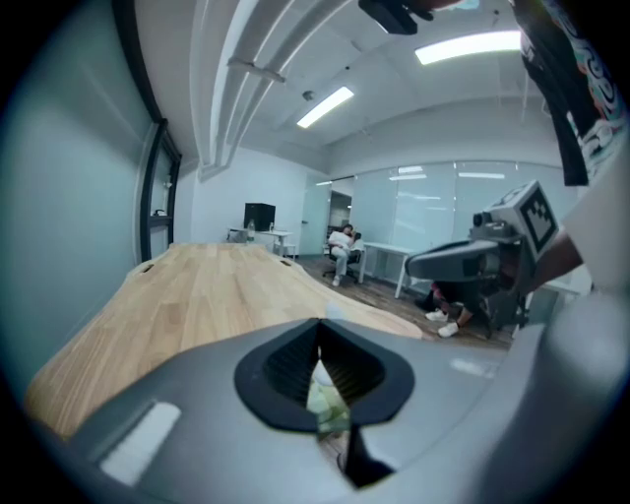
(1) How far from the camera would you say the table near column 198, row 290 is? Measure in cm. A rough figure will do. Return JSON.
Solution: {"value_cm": 38}
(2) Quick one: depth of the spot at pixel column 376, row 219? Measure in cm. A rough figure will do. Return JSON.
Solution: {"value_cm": 325}
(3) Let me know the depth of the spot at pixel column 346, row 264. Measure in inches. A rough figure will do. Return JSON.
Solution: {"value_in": 106}
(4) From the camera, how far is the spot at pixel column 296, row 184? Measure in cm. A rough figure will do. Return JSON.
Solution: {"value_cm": 370}
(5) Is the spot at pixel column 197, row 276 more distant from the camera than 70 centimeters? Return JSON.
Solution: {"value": false}
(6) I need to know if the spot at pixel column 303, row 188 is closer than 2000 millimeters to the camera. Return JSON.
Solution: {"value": false}
